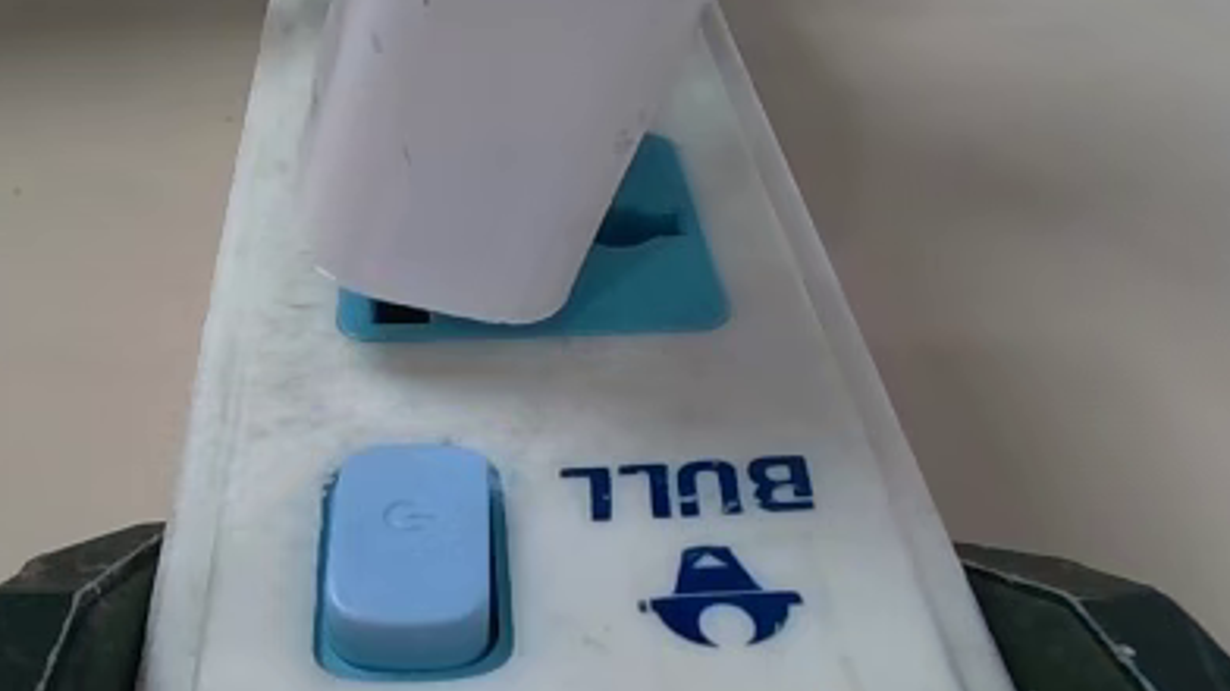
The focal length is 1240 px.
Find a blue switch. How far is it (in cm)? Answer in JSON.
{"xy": [406, 560], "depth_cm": 8.0}
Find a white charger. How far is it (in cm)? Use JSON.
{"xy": [541, 1], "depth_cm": 8.5}
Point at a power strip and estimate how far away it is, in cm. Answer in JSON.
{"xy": [556, 554], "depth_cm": 8.4}
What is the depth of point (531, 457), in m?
0.091
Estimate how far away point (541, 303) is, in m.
0.098
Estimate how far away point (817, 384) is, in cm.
9.6
